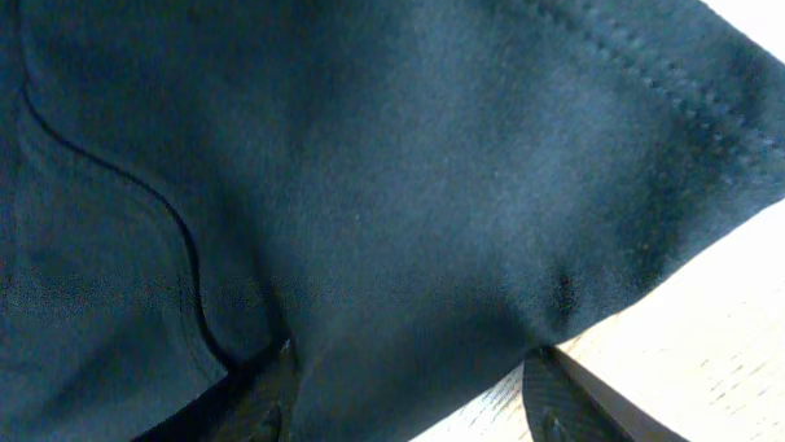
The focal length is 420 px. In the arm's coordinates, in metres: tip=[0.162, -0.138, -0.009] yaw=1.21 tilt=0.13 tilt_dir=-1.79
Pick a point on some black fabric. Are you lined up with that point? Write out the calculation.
Black fabric: at (407, 165)
Going straight down, the gripper lands at: (410, 357)
Gap right in the picture ≈ -0.001 m
Gap up in the picture ≈ 0.046 m
Picture right, in the arm's axes = (cos(yaw), sin(yaw)) = (cos(1.21), sin(1.21)) = (0.353, 0.936)
Picture up, in the arm's axes = (-sin(yaw), cos(yaw)) = (-0.936, 0.353)
Move = gap right · picture right + gap up · picture up = -0.001 · (0.353, 0.936) + 0.046 · (-0.936, 0.353) = (-0.043, 0.015) m
Goal = tip + move = (0.162, -0.138) + (-0.043, 0.015) = (0.119, -0.123) m
Distance to move = √((-0.043)² + 0.015²) = 0.046 m
Lined up (within 0.02 m)? 0.046 ≥ 0.02, so no
